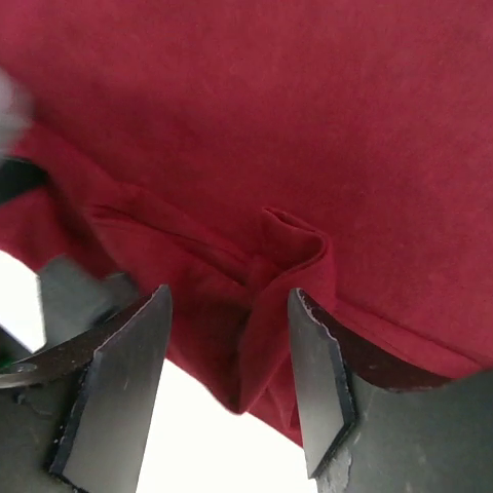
Operator: How much left-right adjustment before the fingers are lined up with the maroon cloth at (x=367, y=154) in mm? No need to be exact. Write numbers in words.
Robot: Sixty-one millimetres right.
Operator: How far should the end effector advance along its axis to be level with the maroon cloth in mm? No need to be exact. Write numbers in words.
Robot: Sixty-eight millimetres.
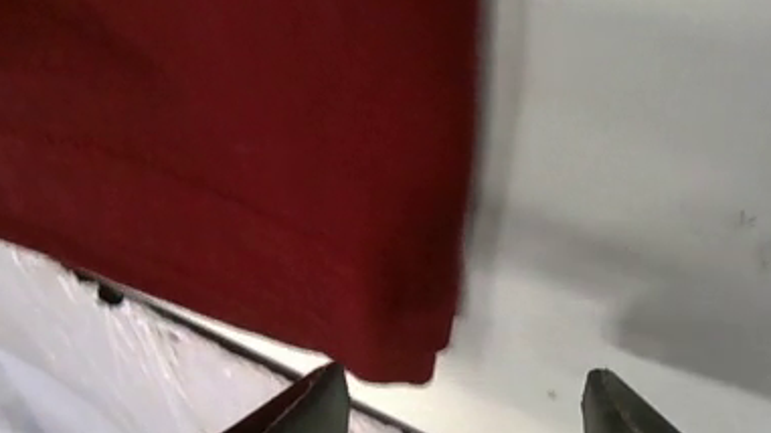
Operator: How much left-right adjustment before the fingers are lined up with the maroon cloth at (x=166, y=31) in mm? No need to be exact. Write numbers in words.
Robot: Sixty millimetres left.
Operator: How far should the end effector advance along its axis to be level with the maroon cloth in mm? No need to be exact. Write numbers in words.
Robot: Fifty-eight millimetres.
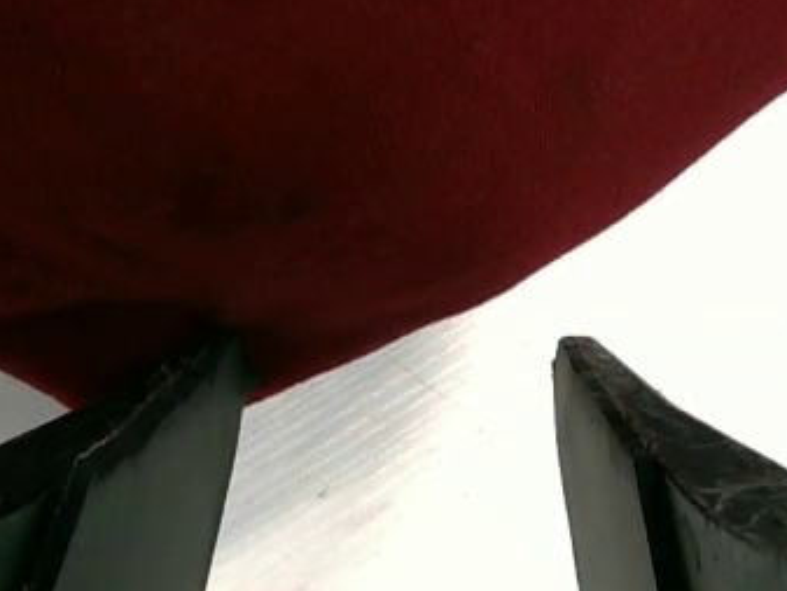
Operator: How much left-right adjustment before the fingers are lined up with the maroon cloth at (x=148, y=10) in mm? No need to be exact. Write numbers in words.
Robot: Twenty-nine millimetres left.
Operator: How far should the end effector advance along its axis to be level with the maroon cloth in mm? No need to be exact. Write numbers in words.
Robot: Fourteen millimetres.
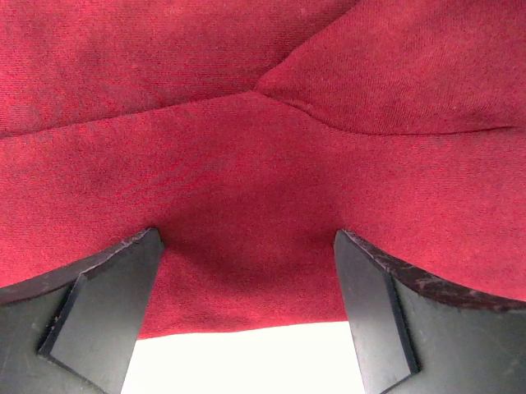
Operator: How much left-right adjustment before the fingers are lined up with the maroon cloth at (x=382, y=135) in mm? No need to be exact. Write numbers in words.
Robot: Fifty-three millimetres right.
Operator: How far should the end effector advance along its axis to be level with the maroon cloth in mm? No need to be exact. Write numbers in words.
Robot: Fifteen millimetres.
